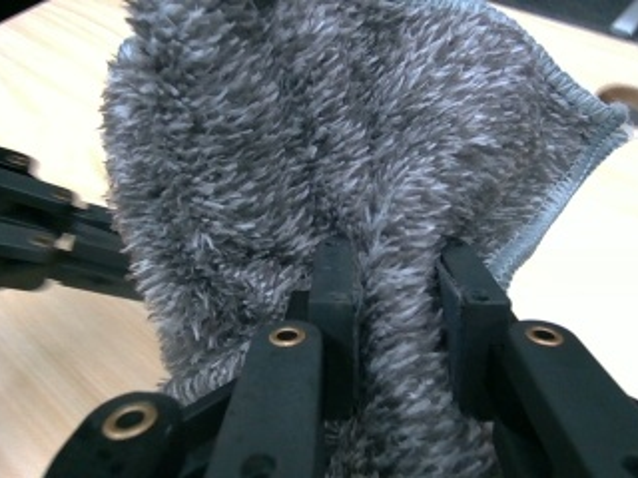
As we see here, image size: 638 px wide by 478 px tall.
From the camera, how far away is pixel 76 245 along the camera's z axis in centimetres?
17.7

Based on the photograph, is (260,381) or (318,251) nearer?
(260,381)

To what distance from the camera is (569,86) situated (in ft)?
0.387

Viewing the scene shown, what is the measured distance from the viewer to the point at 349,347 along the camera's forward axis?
0.248 feet

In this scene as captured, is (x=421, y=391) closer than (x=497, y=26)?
Yes

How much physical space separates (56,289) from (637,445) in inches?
11.50

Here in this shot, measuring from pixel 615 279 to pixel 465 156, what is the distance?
0.635 feet

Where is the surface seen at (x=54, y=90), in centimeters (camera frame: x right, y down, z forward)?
(-22.4, -12.7, 38.5)

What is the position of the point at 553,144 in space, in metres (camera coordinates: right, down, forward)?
(0.068, -0.027, 0.120)

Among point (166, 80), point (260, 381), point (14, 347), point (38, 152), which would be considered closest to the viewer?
point (260, 381)

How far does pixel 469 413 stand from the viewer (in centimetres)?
7.8

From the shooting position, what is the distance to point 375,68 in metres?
0.102

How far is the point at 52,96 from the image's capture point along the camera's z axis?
38.0 centimetres

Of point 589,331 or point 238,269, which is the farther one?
point 589,331

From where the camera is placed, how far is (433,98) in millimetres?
98

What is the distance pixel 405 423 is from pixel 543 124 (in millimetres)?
90

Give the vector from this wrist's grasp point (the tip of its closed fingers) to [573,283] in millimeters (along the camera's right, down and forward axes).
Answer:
(124, 19, 118)

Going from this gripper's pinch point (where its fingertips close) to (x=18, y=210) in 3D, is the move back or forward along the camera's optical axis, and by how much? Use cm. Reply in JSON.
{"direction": "forward", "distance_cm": 6.5}

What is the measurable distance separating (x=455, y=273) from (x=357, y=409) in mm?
32

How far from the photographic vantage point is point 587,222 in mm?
250

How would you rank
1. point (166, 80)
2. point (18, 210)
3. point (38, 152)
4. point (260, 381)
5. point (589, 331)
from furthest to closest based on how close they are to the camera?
point (38, 152) > point (589, 331) > point (18, 210) > point (166, 80) > point (260, 381)

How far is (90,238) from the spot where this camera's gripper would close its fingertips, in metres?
0.130

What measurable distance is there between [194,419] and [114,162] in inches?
2.26

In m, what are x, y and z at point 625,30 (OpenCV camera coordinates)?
(0.938, -0.639, 1.249)

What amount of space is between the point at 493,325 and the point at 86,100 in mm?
394

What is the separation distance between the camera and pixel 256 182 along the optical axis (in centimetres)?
9.5

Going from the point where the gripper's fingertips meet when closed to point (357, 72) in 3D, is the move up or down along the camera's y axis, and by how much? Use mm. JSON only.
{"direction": "up", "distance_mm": 45}
